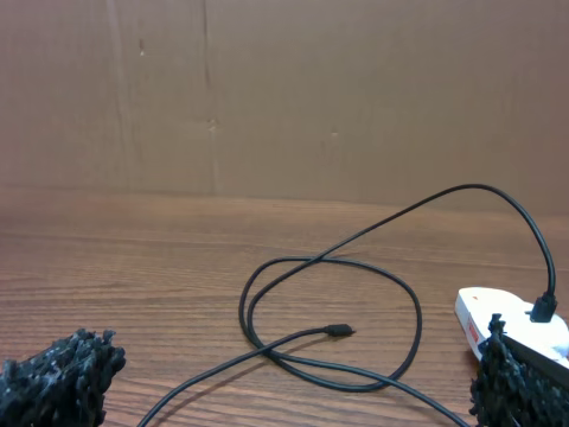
Relative to my fingers, the white adapter is on my right.
The gap from the gripper tips to the small black connector seen at <544, 306> is around 273 mm.
The camera is separated from the white adapter by 355 mm.
